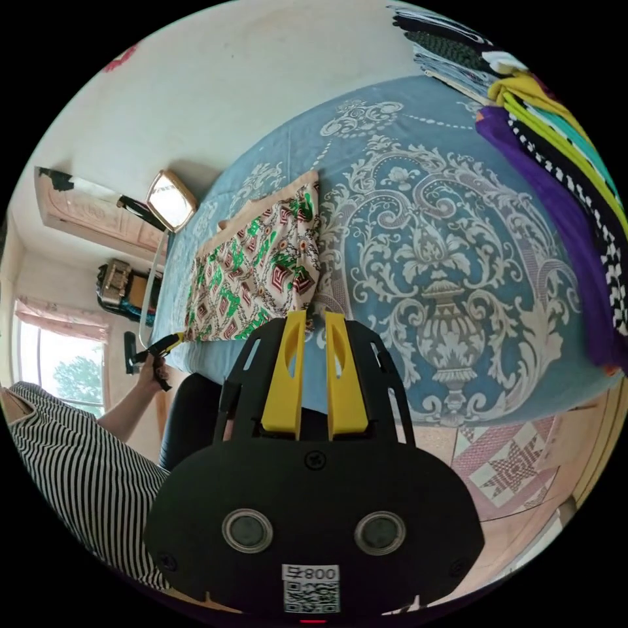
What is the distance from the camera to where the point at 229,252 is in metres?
0.509

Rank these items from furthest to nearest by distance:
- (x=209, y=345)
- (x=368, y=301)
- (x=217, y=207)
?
(x=217, y=207), (x=209, y=345), (x=368, y=301)

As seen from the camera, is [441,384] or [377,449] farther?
[441,384]

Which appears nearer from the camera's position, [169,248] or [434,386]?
[434,386]

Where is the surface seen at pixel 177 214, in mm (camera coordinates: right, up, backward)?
(-1051, 789, -1007)

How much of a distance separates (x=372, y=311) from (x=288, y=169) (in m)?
0.532

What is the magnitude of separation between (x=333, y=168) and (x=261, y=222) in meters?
0.227

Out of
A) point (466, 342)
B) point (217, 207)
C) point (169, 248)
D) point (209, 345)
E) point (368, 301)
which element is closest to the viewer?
point (466, 342)

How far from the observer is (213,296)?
1.690 ft

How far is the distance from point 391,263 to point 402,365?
142 millimetres

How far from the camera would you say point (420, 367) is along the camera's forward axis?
19.4cm

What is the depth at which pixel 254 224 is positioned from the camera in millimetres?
448

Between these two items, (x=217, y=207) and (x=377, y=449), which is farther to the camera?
(x=217, y=207)

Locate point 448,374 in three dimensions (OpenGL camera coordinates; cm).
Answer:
(15.4, -6.4, -17.4)

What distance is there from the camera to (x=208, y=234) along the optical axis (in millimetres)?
711

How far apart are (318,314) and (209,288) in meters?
0.445

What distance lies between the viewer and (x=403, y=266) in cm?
23.2

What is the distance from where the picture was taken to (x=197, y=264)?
0.647 meters

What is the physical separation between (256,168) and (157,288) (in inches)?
104.07

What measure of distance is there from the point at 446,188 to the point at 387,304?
8.78 inches

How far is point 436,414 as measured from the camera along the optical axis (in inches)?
6.95

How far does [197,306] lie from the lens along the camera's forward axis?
0.540m

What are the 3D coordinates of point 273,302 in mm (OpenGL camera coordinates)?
(-83, 33, -348)
